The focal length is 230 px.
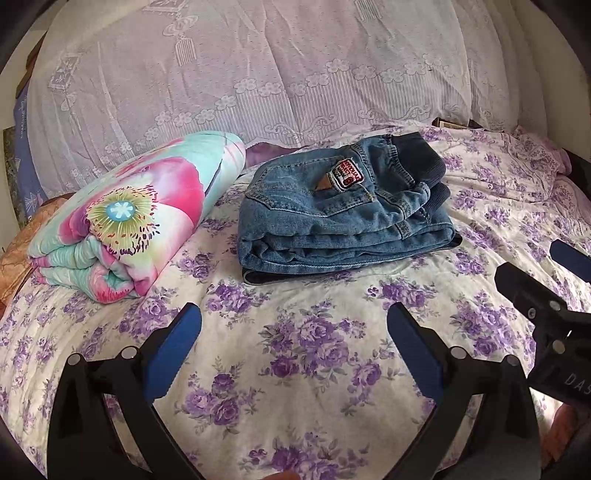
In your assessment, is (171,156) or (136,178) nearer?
(136,178)

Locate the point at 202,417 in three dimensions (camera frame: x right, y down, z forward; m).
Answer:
(-0.061, 0.116, 0.110)

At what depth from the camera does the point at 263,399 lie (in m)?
0.124

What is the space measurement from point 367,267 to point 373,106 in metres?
0.390

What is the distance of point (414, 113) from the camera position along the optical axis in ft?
1.306

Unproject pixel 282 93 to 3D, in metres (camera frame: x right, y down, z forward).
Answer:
(-0.024, -0.342, 0.441)

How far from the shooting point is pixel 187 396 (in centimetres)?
12.2

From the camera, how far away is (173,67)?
0.374 metres

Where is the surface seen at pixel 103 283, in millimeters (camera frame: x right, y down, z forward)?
(-207, 44, 181)

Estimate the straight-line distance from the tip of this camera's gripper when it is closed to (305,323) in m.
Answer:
0.055

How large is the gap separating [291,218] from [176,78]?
0.516 metres

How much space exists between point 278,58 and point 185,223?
0.422 m

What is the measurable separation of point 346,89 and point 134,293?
1.738 feet

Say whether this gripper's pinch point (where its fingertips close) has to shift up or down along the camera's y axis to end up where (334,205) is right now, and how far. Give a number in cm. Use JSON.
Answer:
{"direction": "up", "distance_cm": 7.0}

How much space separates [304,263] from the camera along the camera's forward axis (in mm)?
213

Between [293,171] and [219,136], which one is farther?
[219,136]

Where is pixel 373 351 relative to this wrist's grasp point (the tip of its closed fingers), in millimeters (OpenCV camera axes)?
(58, 44, 14)

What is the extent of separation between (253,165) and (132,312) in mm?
427

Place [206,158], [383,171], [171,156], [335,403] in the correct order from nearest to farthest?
[335,403]
[383,171]
[171,156]
[206,158]

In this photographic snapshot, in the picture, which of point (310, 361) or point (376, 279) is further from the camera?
point (376, 279)

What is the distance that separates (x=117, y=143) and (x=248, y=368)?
0.696 metres

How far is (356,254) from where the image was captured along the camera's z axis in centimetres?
21.5

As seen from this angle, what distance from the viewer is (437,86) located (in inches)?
13.63

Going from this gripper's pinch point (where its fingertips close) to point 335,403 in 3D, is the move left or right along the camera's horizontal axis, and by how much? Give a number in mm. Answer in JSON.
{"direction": "right", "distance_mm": 27}

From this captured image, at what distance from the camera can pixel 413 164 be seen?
0.206 meters

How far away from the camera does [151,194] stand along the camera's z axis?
0.736 ft

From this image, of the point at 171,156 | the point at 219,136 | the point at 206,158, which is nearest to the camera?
the point at 171,156
